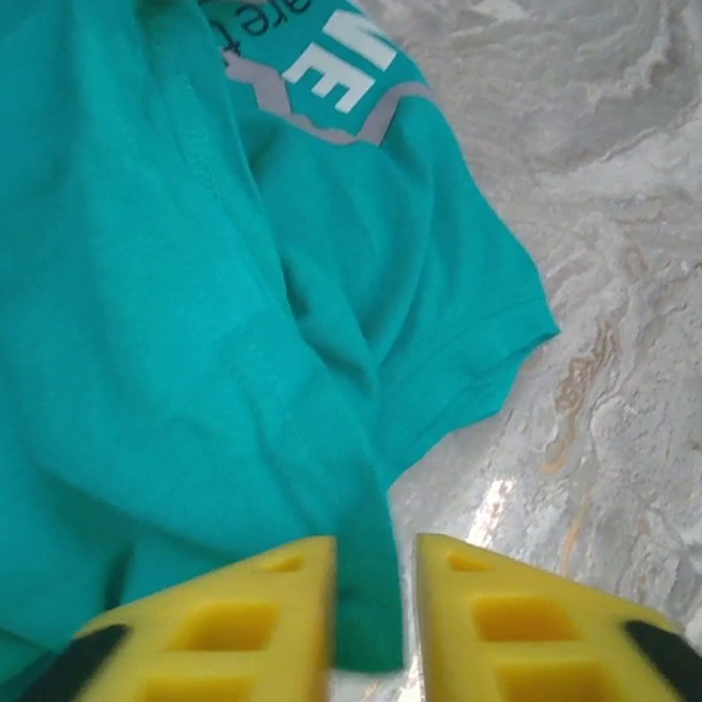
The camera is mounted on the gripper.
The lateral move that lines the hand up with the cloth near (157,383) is 4.5 cm to the left.
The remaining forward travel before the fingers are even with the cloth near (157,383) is 3.5 cm.
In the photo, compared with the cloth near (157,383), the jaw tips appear lower.
